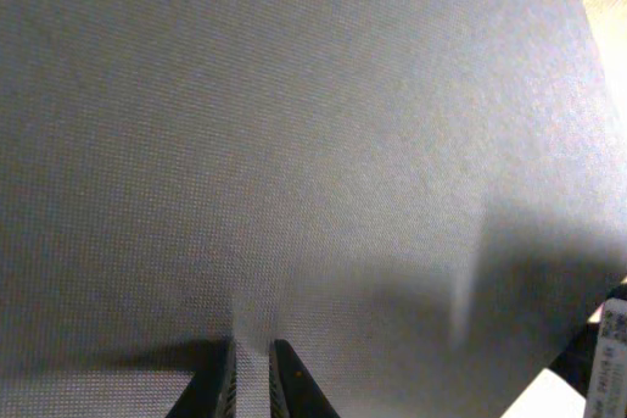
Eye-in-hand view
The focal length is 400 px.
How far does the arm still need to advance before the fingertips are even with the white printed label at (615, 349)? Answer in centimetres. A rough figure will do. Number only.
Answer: 3
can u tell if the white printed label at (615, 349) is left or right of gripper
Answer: right
